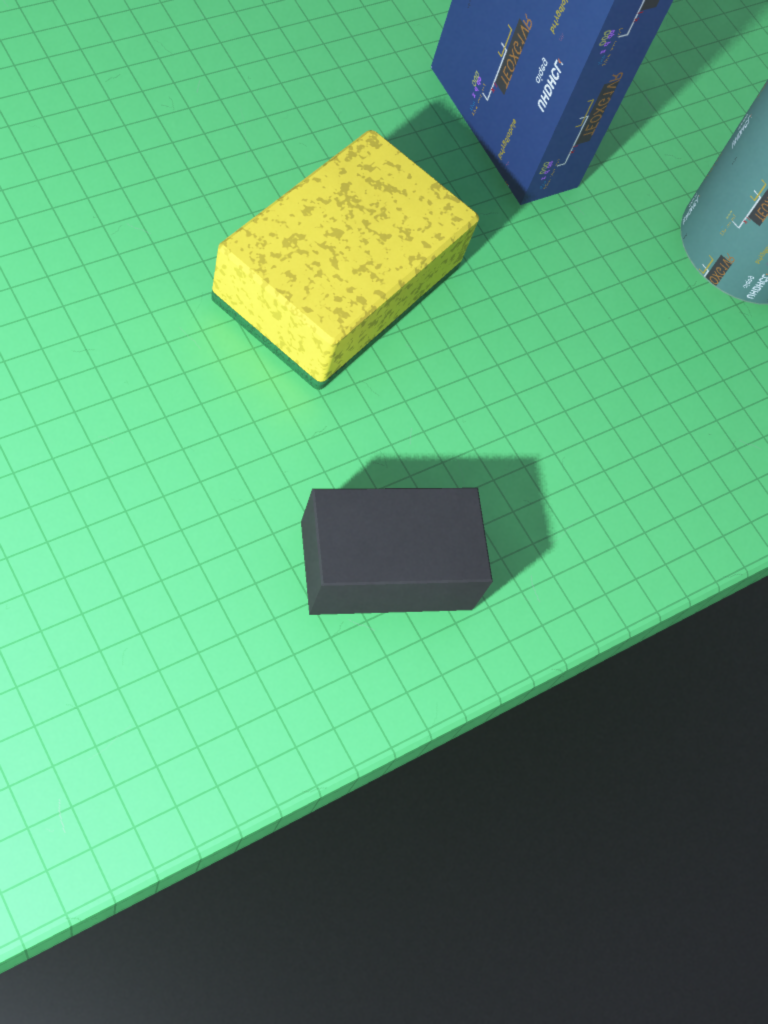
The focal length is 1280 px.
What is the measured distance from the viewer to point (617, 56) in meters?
0.564

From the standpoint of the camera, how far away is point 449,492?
523 millimetres

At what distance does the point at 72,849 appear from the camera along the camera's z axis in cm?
46.3

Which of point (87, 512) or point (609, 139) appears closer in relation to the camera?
point (87, 512)

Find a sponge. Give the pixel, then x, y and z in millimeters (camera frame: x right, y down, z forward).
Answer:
(342, 257), at (-18, -110, 555)

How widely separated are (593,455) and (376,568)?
0.138 meters

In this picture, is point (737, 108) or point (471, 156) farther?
point (737, 108)

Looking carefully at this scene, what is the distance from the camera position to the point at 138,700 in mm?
492

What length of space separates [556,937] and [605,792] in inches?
5.76

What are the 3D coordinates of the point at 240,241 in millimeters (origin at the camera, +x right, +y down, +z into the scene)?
(-61, -116, 547)

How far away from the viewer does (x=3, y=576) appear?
0.503m

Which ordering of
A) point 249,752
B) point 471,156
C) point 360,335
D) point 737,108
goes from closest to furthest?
1. point 249,752
2. point 360,335
3. point 471,156
4. point 737,108

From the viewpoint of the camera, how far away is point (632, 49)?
1.854 feet

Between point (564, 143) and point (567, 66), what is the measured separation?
4.6 cm

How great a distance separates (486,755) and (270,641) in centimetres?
73.9

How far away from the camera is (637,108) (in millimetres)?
689

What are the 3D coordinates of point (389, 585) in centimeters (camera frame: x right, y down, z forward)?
(0.2, 2.9, 50.1)

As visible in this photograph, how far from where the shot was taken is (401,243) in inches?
22.23
